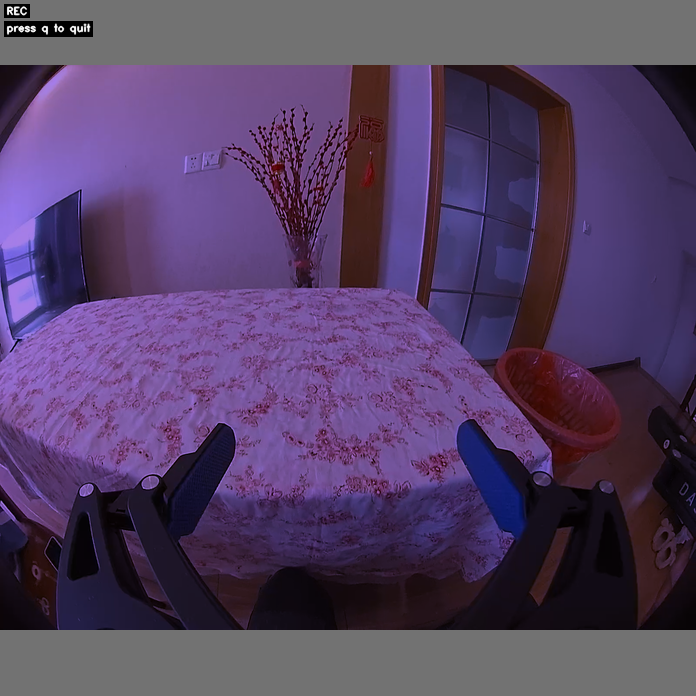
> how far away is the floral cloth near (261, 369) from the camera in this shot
0.356 meters
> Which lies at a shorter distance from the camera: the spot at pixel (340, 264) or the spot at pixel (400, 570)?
the spot at pixel (400, 570)
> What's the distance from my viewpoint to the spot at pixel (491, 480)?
0.078 meters
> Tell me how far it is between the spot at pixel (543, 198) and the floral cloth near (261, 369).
1.969 meters
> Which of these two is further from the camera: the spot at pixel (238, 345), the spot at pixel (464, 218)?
the spot at pixel (464, 218)
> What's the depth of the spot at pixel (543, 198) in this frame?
1.228 meters
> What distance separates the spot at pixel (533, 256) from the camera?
1.449 meters
